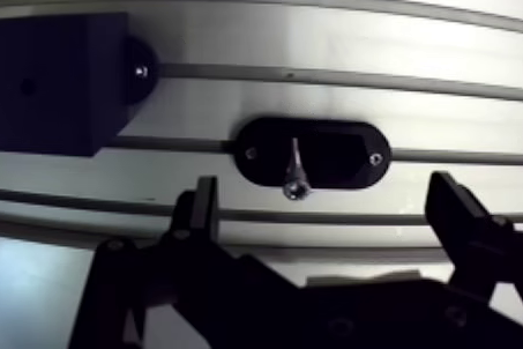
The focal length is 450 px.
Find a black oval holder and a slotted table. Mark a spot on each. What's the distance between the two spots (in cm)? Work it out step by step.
Black oval holder: at (311, 151), depth ≈ 28.2 cm
Slotted table: at (475, 41), depth ≈ 26.9 cm
Offset in the image plane ≈ 13.7 cm
Depth offset = 28.2 - 26.9 = 1.3 cm
Total distance = √(offset in the image plane² + depth offset²) = √(13.7² + 1.3²) = 13.8 cm
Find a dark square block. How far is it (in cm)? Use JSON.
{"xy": [49, 82], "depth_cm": 21.3}
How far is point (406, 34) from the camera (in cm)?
27.0
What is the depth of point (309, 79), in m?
0.285
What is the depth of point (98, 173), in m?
0.303
